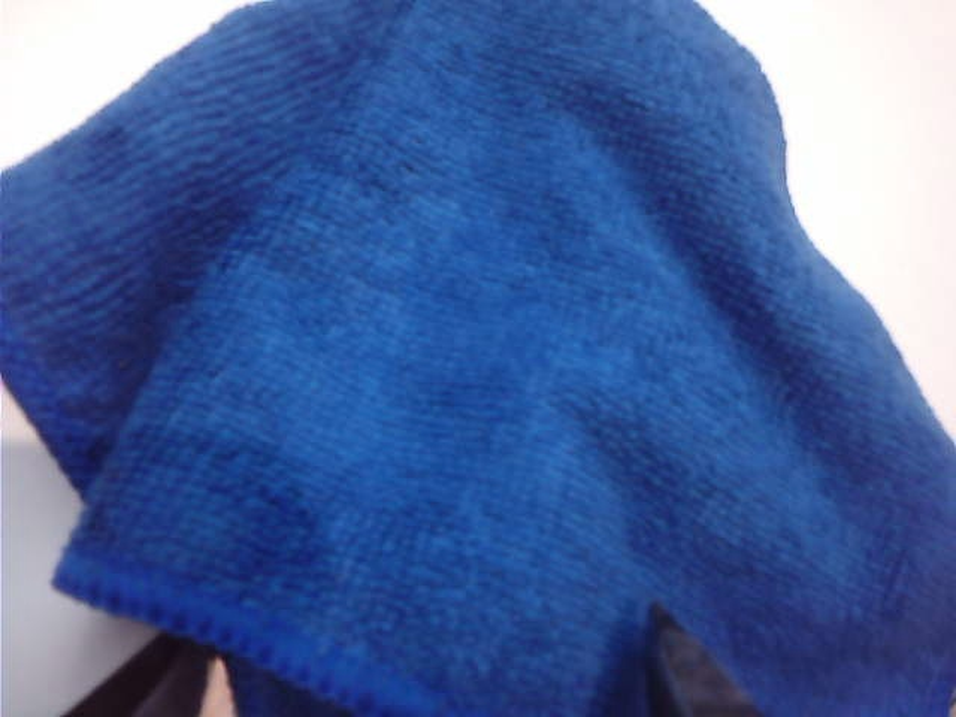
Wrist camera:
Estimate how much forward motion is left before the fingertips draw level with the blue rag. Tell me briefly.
3.0 centimetres more.
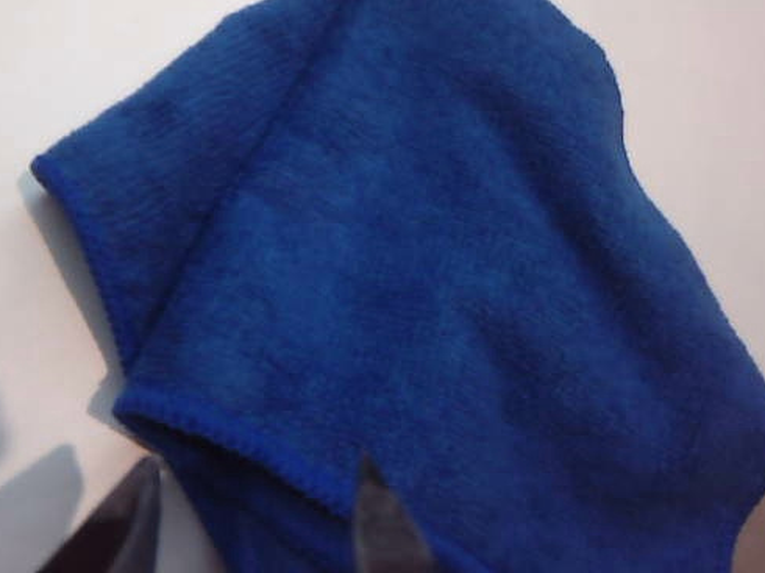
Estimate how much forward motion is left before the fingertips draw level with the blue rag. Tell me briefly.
7.4 centimetres more.
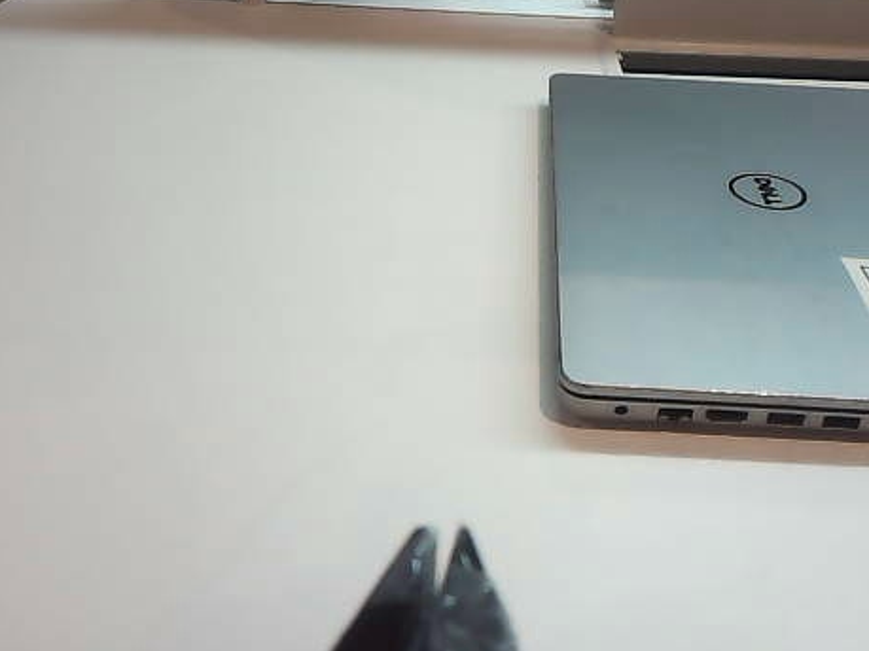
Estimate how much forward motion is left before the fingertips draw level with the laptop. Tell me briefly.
27.3 centimetres more.
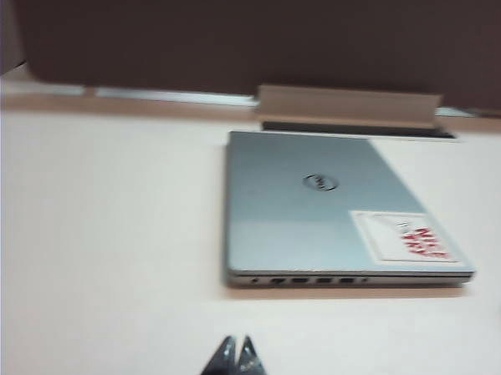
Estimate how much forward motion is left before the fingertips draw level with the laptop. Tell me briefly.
28.3 centimetres more.
